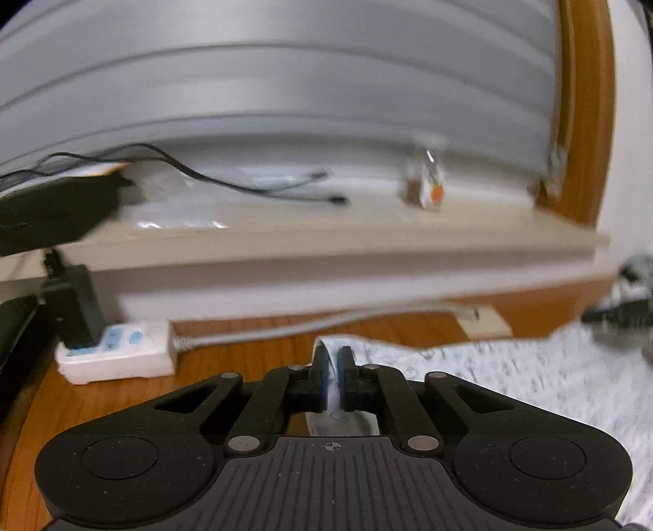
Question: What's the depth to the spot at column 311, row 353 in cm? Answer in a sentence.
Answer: The image puts the spot at column 311, row 353 at a depth of 27.8 centimetres.

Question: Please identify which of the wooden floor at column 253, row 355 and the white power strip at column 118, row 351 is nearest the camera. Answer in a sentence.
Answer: Measured from the camera, the closer of the wooden floor at column 253, row 355 and the white power strip at column 118, row 351 is the white power strip.

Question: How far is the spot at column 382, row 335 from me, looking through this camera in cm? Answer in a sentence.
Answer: Looking through the camera, the spot at column 382, row 335 is about 31.1 centimetres away.

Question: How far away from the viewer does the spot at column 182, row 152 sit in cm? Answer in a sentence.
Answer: The z-distance from the camera to the spot at column 182, row 152 is 28.5 centimetres.

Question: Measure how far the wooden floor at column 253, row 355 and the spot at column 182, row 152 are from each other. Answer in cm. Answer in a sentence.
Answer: The wooden floor at column 253, row 355 and the spot at column 182, row 152 sit about 23.0 centimetres from each other.

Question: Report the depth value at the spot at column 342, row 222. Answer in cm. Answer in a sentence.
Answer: The spot at column 342, row 222 has a depth from the camera of 27.1 centimetres.

